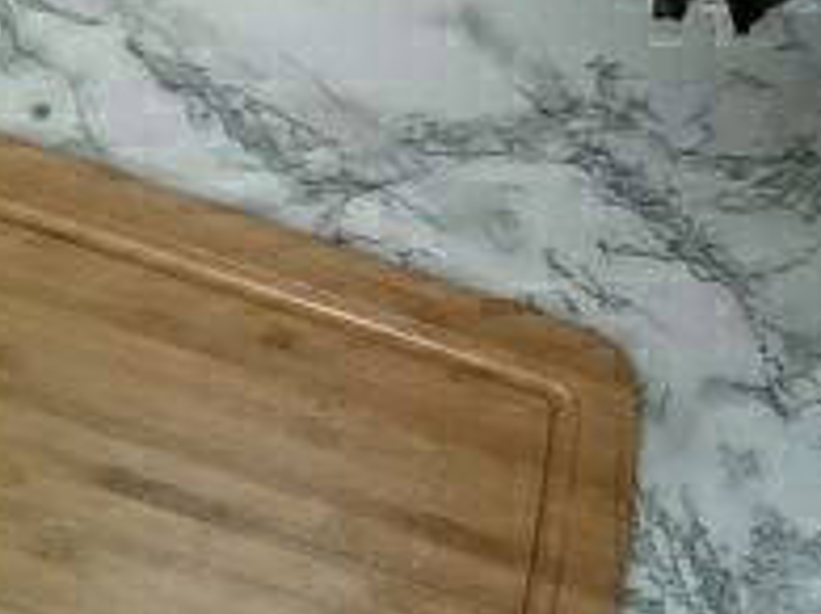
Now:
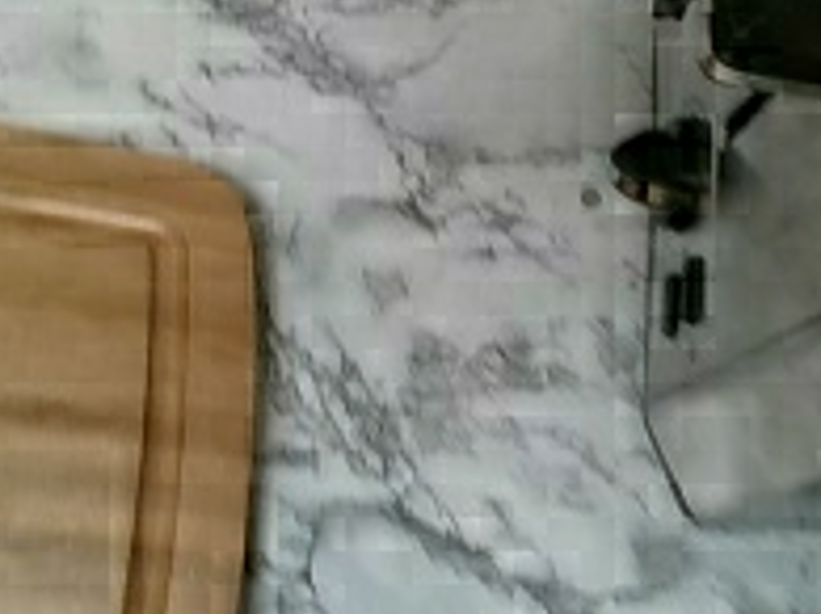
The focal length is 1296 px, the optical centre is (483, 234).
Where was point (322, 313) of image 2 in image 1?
[679, 477]
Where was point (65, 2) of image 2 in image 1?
[493, 175]
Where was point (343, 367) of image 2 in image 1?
[693, 529]
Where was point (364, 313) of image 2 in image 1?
[716, 483]
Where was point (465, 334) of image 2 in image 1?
[806, 517]
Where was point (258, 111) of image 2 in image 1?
[644, 289]
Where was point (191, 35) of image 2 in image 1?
[594, 215]
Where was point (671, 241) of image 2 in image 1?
out of view
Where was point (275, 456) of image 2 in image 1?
[628, 600]
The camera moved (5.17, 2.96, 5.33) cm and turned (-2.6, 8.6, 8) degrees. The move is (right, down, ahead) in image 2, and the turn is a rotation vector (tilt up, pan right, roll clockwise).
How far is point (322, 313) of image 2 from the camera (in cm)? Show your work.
Match in image 1: (679, 477)
Lens distortion: small
Corrected for the turn = (679, 477) rotated by (2.6, -8.6, -8) degrees = (510, 398)
Parallax in x = 510 - 322 = 188 px
Pixels from centre = 510 - 483 = 27 px
Depth = (focal length * move right - pixels from centre * move ahead) / parallax = (1296 * 5.17 - 27 * 5.33) / 188 = (6700.32 - 143.91) / 188 = 6556.41 / 188 = 34.9 cm
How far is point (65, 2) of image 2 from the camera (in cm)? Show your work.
Match in image 1: (493, 175)
Lens distortion: small
Corrected for the turn = (493, 175) rotated by (2.6, -8.6, -8) degrees = (285, 128)
Parallax in x = 285 - 65 = 220 px
Pixels from centre = 285 - 483 = -198 px
Depth = (focal length * move right - pixels from centre * move ahead) / parallax = (1296 * 5.17 - (-198) * 5.33) / 220 = (6700.32 - (-1055.34)) / 220 = 7755.66 / 220 = 35.3 cm
